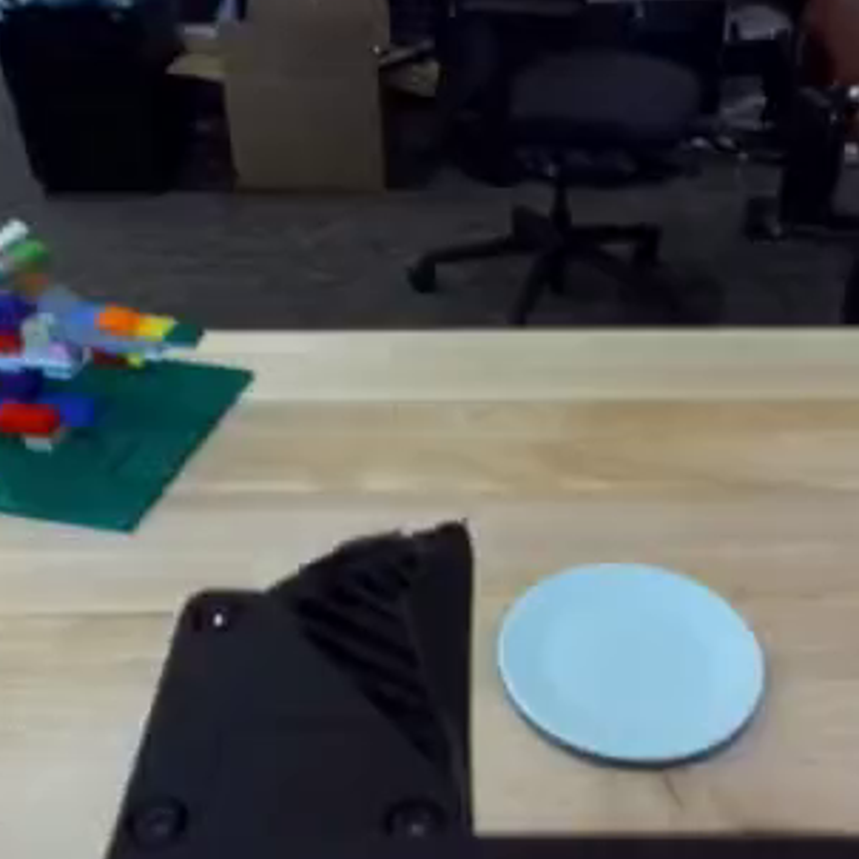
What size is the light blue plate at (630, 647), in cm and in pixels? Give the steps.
True size ~ 11.5 cm
Opposite edges: (499, 664), (763, 664)
Size in the image = 763 - 499 = 264 px
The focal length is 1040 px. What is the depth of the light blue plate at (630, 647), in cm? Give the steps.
Depth = focal length * true size / size in the image = 1040 * 11.5 / 264 = 45.3 cm
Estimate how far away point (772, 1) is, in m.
3.386
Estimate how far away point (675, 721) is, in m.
0.427
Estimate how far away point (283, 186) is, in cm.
327.2
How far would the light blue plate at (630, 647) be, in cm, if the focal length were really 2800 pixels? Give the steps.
Depth = focal length * true size / size in the image = 2800 * 11.5 / 264 = 122.0 cm
